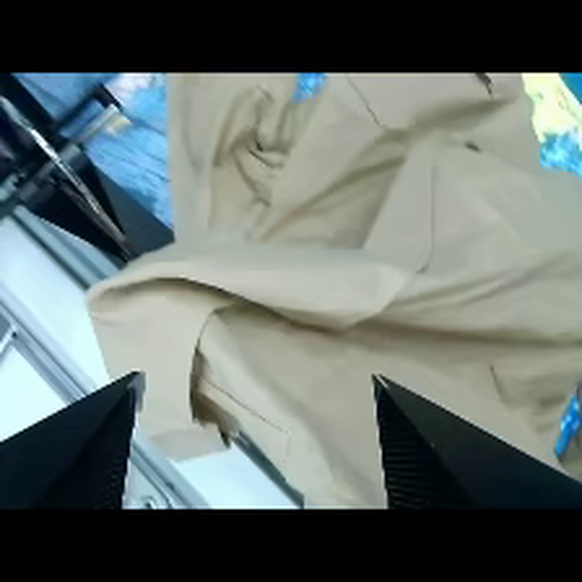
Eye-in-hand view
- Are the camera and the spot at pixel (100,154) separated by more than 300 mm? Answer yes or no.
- yes
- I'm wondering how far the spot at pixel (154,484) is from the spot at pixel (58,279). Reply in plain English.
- The distance of the spot at pixel (58,279) from the spot at pixel (154,484) is about 252 mm.
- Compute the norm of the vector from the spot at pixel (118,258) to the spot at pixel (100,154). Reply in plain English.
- The real-world distance between the spot at pixel (118,258) and the spot at pixel (100,154) is approximately 126 mm.
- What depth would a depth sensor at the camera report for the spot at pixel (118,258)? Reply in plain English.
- Seen from the camera, the spot at pixel (118,258) lies at a depth of 628 mm.
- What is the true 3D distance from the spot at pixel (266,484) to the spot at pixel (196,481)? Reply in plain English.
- Between the spot at pixel (266,484) and the spot at pixel (196,481), the distance is 75 mm.
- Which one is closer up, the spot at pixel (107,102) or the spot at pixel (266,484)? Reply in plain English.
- Looking at the spot at pixel (107,102) and the spot at pixel (266,484), what sits nearer the lens is the spot at pixel (266,484).
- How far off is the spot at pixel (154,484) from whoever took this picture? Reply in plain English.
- By my estimate, the spot at pixel (154,484) is 603 mm from the camera.
